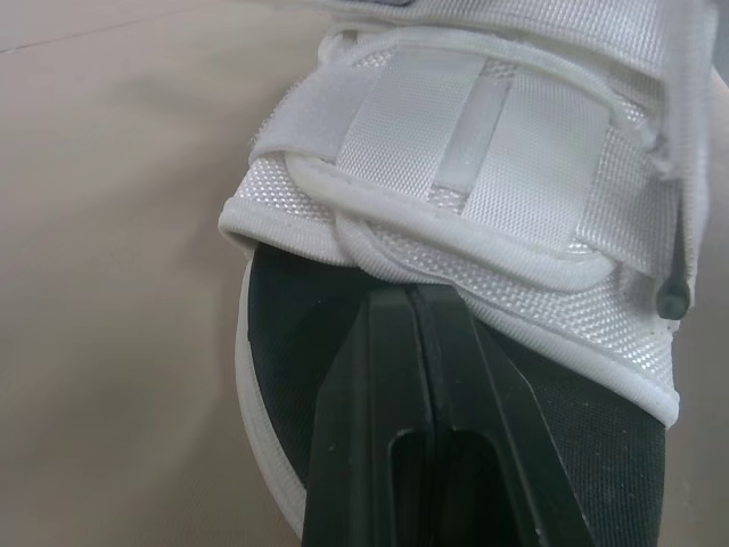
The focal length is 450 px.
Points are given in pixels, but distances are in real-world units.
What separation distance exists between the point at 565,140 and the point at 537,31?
0.027m

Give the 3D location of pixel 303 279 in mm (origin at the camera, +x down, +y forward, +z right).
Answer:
(2, 91, -13)

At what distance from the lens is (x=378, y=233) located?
0.285 ft

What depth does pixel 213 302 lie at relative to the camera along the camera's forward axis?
109 mm

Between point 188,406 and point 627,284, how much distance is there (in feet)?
0.313

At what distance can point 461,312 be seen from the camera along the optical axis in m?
0.071

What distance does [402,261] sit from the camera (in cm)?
8.5

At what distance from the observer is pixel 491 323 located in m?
0.087

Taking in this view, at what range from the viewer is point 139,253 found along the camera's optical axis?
0.115 meters

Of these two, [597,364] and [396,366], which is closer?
[396,366]

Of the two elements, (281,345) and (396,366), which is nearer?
(396,366)

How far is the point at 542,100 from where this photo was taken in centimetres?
9.0

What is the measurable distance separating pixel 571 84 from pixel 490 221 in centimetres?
3.5

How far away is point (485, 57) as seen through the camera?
0.309 feet

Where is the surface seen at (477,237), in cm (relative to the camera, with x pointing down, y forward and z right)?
(-0.6, 8.4, 2.1)

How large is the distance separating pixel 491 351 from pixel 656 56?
0.072 meters

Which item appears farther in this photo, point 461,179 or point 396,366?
point 461,179

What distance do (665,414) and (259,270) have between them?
0.088 m

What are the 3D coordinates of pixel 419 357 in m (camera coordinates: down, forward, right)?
(0.012, 0.062, 0.007)

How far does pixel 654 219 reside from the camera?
0.309 feet

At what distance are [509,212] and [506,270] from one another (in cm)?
1.2
